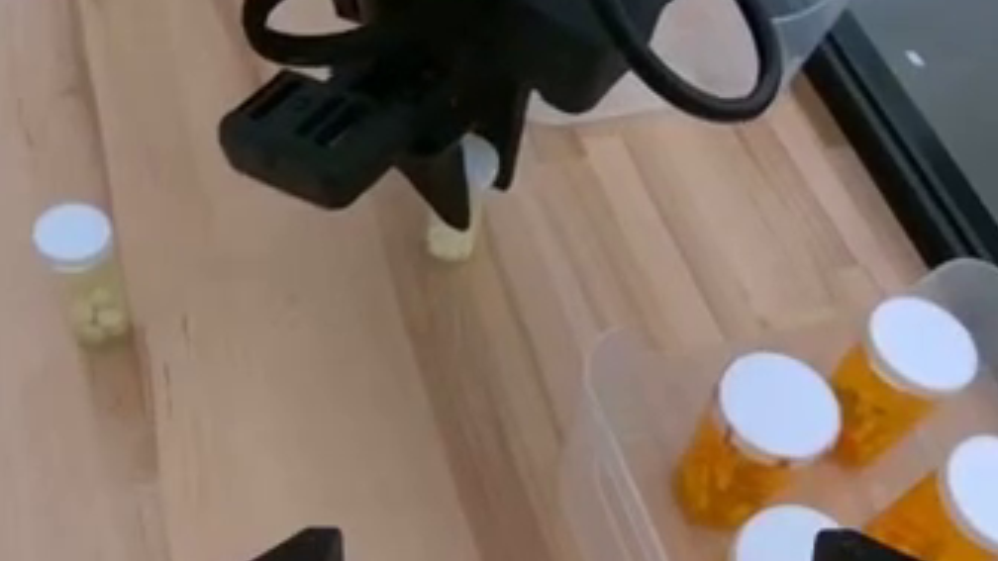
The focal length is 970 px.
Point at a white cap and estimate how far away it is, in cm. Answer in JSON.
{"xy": [779, 408], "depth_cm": 34.4}
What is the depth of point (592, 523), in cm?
36.6
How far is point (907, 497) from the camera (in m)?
0.380
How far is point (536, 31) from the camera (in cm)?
30.6
